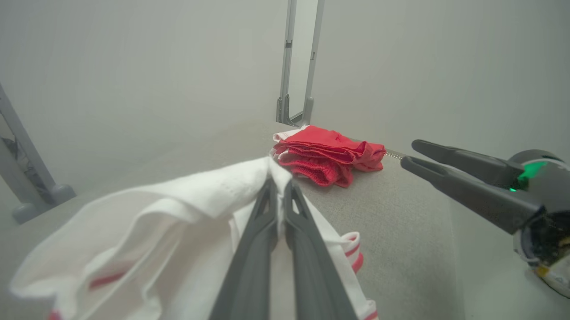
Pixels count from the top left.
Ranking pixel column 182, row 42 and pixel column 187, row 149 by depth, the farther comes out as pixel column 182, row 42.
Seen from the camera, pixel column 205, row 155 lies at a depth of 37.4 cm.
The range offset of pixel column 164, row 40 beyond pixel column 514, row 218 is 41.2 cm.
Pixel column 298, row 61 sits 108.3 cm from the camera.
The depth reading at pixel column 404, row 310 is 21.0 cm.
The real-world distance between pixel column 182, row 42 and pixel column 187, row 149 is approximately 39.1 cm.
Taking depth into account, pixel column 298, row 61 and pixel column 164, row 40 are 68.9 cm apart.
